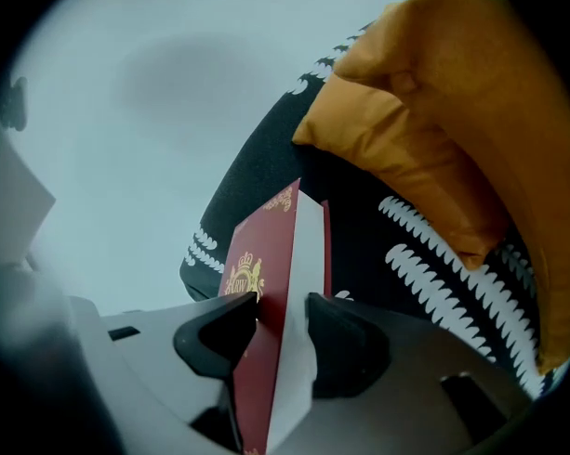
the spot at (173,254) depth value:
42.7cm
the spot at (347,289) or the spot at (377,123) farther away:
The spot at (347,289)
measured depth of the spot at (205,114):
24.8cm
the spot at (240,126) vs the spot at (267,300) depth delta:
17.6cm
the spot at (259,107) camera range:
26.1cm
